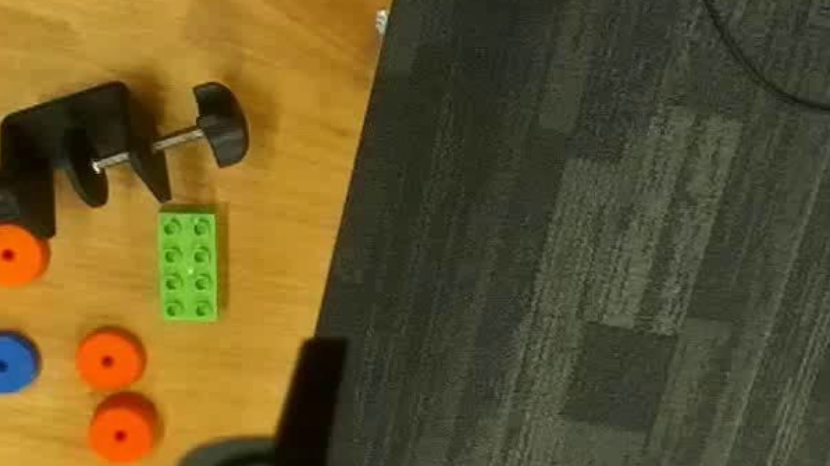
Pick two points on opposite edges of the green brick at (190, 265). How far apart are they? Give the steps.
Actual size ≈ 6.8 cm
Edges: (190, 206), (190, 322)
Apparent size = 322 − 206 = 116 px
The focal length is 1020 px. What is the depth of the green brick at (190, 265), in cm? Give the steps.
Distance = focal length × actual size / apparent size = 1020 × 6.8 / 116 = 59.8 cm
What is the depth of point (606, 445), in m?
1.620
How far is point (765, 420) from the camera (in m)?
1.631
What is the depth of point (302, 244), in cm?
59.2
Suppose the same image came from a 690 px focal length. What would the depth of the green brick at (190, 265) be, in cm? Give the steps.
Distance = focal length × actual size / apparent size = 690 × 6.8 / 116 = 40.4 cm
